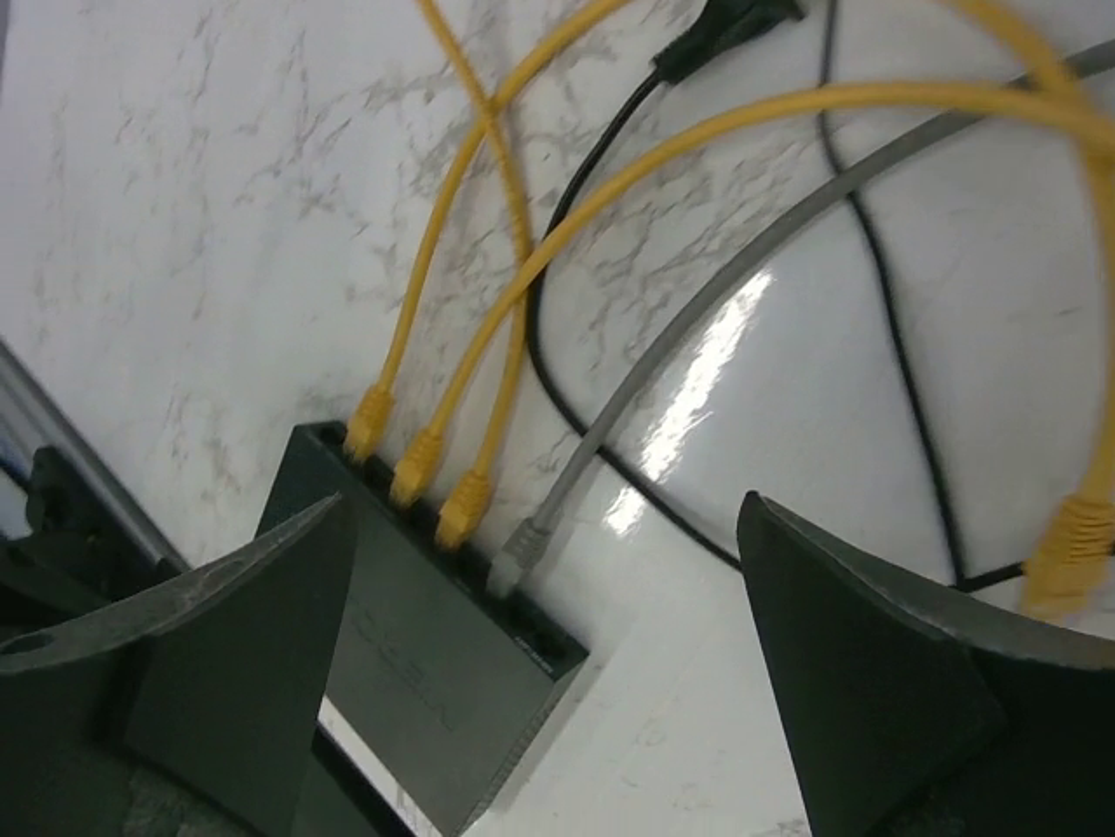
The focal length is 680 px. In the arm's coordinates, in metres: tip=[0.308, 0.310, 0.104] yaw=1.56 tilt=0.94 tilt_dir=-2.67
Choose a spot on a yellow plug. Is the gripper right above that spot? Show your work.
Yellow plug: pixel (1067, 567)
Going straight down, the gripper lands at: (695, 465)
Gap right in the image ≈ 0.099 m
Gap up in the image ≈ -0.015 m
Image right, in the arm's axes = (cos(yaw), sin(yaw)) = (cos(1.56), sin(1.56)) = (0.011, 1.000)
Image up, in the arm's axes = (-sin(yaw), cos(yaw)) = (-1.000, 0.011)
Move = gap right × image right + gap up × image up = 0.099 × (0.011, 1.000) + (-0.015) × (-1.000, 0.011) = (0.016, 0.099) m
New position = tip + move = (0.308, 0.310) + (0.016, 0.099) = (0.324, 0.409) m
Length of the move = √(0.016² + 0.099²) = 0.100 m
Lined up (within 0.02 m)? 0.100 ≥ 0.02, so no
